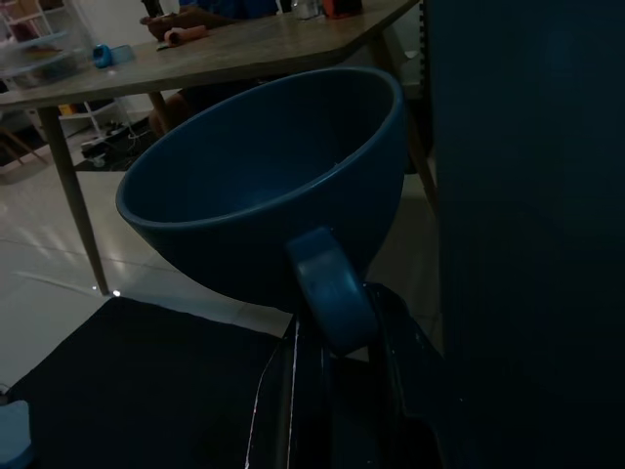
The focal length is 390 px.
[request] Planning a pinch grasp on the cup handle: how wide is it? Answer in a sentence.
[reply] The true width of the cup handle is 12 millimetres.
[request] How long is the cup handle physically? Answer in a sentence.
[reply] The estimate for the length of the cup handle is 27 millimetres.
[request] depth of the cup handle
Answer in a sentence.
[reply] Along the camera's viewing axis, the cup handle is 79 millimetres out.
